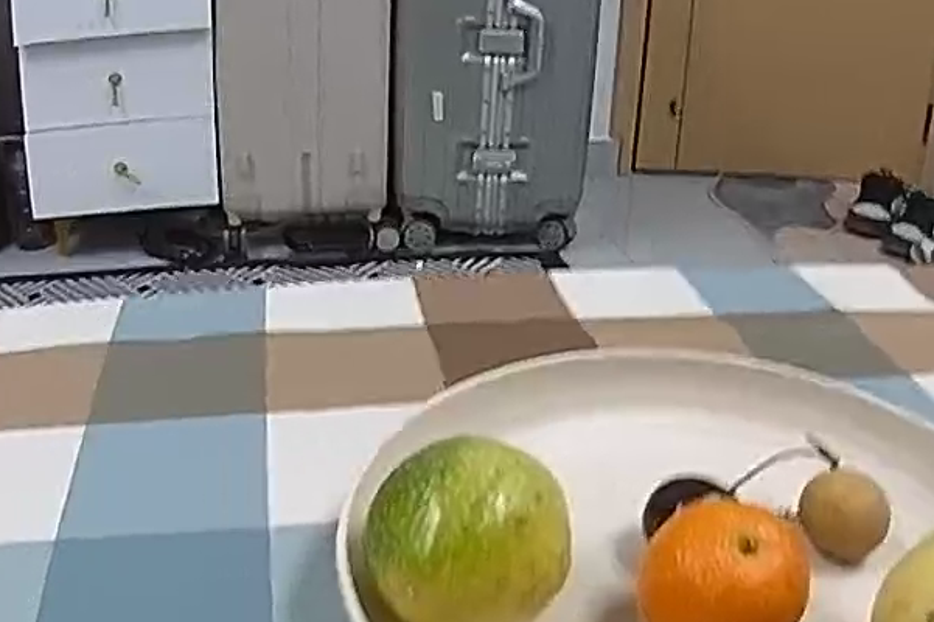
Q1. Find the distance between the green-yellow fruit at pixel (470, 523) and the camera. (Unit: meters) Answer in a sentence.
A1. Its depth is about 0.204 m.

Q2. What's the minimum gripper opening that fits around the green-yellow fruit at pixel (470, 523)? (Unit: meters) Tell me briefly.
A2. Close to 0.047 m.

